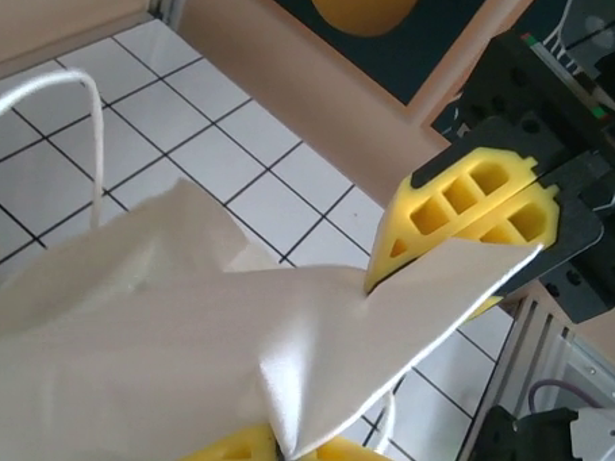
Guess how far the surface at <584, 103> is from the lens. 18.3 centimetres.
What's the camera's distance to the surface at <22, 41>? 66.9 centimetres.
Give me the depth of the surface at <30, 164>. 58.4 centimetres.
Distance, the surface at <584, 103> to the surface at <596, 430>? 40.0 centimetres.
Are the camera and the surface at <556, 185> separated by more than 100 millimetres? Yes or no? Yes.
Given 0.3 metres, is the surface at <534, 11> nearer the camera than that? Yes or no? No.
